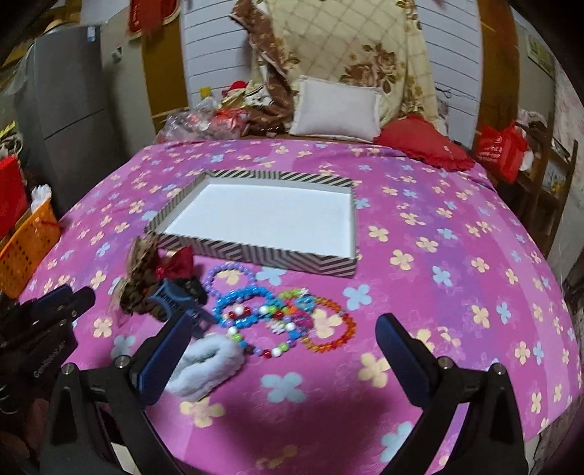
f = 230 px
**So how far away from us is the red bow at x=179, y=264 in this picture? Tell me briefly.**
Close to 26.8 centimeters.

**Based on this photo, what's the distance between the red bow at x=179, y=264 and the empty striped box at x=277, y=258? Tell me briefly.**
12.8 centimeters

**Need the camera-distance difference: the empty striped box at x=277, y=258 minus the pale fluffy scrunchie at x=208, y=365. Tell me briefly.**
It's 11.9 centimeters farther away.

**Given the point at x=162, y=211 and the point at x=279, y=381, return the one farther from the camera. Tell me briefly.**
I think the point at x=162, y=211.

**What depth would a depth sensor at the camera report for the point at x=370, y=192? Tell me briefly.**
Maybe 44.4 centimeters.

